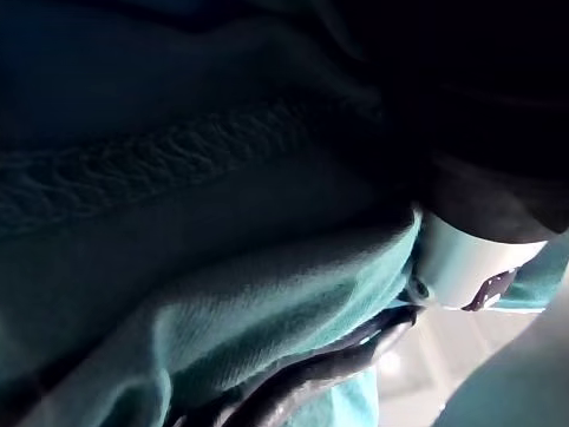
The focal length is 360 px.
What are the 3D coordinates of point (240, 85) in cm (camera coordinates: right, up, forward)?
(-0.9, 2.7, 7.2)

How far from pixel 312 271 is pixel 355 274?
11mm

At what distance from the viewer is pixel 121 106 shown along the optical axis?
0.062m

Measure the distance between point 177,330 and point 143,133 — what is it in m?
0.035

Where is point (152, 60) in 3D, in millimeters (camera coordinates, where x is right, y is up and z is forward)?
(-24, 28, 64)

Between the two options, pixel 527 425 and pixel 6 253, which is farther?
pixel 527 425

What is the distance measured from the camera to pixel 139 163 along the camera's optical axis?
62 mm

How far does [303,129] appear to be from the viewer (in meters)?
0.078

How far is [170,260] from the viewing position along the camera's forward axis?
0.198ft

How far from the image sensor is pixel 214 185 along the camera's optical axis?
0.067 m

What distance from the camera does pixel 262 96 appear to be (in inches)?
2.96

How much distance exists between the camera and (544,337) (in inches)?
2.90

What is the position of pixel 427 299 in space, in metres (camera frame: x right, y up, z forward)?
(0.039, -0.023, 0.098)

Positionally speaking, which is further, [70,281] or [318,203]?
[318,203]

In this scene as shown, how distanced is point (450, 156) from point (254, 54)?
4.6 cm

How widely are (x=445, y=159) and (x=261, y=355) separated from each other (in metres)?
0.054

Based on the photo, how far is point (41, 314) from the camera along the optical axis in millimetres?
51

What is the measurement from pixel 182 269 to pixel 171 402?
0.071ft

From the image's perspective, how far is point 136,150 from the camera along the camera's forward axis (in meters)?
0.062

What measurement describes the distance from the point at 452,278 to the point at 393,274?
25 millimetres
